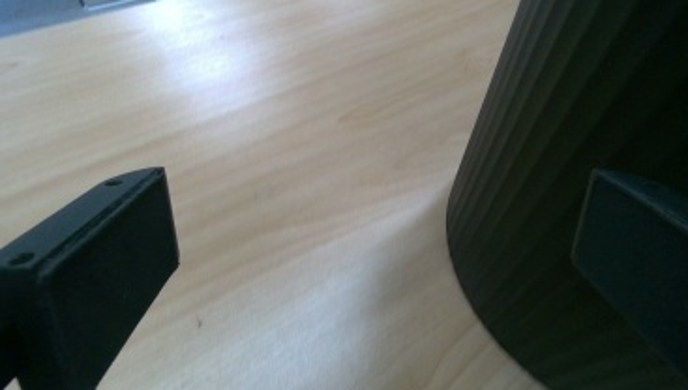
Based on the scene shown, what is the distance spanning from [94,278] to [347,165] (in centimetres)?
21.1

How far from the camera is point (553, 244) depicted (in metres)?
0.148

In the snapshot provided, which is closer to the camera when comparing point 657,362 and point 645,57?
point 645,57

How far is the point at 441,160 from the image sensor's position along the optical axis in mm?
278

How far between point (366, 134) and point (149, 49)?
0.626ft

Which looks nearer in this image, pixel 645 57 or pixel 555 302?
pixel 645 57

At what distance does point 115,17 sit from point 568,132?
0.371 meters

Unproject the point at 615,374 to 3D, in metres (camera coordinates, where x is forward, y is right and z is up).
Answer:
(0.157, 0.107, -0.071)

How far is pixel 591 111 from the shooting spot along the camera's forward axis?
118 mm

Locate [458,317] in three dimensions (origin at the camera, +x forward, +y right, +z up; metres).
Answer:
(0.213, 0.060, -0.065)

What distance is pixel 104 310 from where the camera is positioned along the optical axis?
0.067m

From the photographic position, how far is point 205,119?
28.6 cm

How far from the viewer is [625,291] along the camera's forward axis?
0.075 m

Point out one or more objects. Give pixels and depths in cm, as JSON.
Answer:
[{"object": "bin wall", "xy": [612, 89], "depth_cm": 11.0}]

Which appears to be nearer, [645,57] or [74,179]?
[645,57]

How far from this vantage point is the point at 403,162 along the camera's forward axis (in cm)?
27.4

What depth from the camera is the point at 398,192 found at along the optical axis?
0.259m

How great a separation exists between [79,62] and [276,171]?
0.187m
